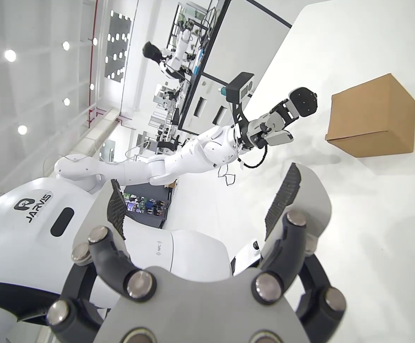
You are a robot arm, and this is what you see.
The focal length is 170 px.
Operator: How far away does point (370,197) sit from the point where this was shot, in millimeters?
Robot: Around 245 millimeters.
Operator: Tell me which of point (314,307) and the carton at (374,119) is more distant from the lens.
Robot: The carton at (374,119) sits farther back.
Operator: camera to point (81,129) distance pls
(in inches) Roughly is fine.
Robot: Approximately 225 inches.
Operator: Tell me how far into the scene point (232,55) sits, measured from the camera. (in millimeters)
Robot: The depth is 810 millimeters.
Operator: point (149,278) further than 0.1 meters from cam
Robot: Nope.
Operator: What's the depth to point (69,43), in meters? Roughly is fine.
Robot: Depth: 4.16 meters.
